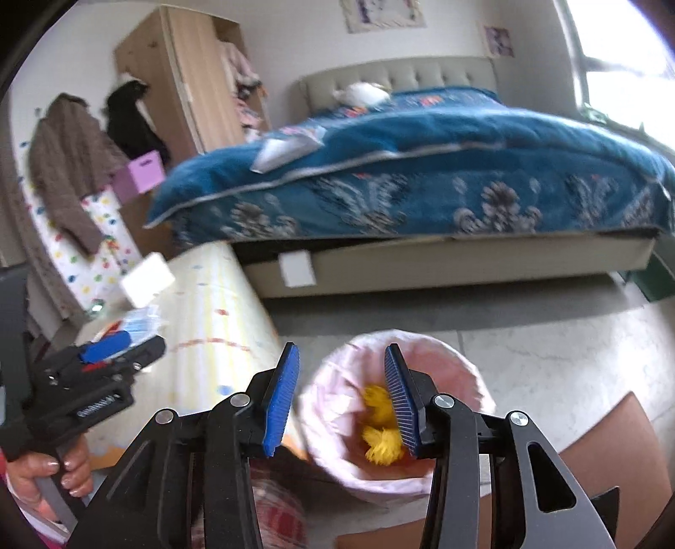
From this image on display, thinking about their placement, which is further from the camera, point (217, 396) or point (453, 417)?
point (217, 396)

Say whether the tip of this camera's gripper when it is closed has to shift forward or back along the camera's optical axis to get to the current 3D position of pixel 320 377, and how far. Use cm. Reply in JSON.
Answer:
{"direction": "forward", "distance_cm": 25.8}

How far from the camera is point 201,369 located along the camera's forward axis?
0.833 feet

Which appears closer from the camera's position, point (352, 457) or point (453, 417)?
point (453, 417)

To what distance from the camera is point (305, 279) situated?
2.291 feet

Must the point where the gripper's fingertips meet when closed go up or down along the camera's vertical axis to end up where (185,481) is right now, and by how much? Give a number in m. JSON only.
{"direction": "down", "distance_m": 0.021}

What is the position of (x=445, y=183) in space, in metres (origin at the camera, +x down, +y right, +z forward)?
(-0.208, 0.211, 0.467)

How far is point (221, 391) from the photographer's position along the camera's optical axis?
0.236 m

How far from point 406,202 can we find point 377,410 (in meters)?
0.410

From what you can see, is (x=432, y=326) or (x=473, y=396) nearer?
(x=473, y=396)

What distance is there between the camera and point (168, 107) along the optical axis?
1.078 metres

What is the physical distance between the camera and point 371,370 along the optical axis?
0.444 meters

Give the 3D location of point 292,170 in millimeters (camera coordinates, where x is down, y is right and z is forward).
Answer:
(-238, -98, 489)

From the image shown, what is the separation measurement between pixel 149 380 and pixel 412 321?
27.71 inches

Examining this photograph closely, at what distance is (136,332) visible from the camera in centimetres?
27.2

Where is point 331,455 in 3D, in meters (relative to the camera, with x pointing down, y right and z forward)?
(0.235, -0.013, 0.310)

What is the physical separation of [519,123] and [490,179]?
15.3 centimetres

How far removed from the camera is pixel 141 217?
4.021 ft

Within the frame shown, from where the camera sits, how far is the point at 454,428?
0.063m

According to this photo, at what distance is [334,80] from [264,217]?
6.645ft

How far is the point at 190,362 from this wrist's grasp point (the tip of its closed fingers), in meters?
0.227

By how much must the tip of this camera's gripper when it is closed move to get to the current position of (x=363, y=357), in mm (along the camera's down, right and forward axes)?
(80, 36, 295)

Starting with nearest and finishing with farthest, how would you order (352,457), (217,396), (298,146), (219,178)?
(217,396)
(352,457)
(298,146)
(219,178)

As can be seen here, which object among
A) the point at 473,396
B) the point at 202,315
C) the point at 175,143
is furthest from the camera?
the point at 175,143

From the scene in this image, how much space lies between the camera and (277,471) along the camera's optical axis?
0.382 m

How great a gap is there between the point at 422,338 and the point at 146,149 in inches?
73.86

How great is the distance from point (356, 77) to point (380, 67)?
0.232 m
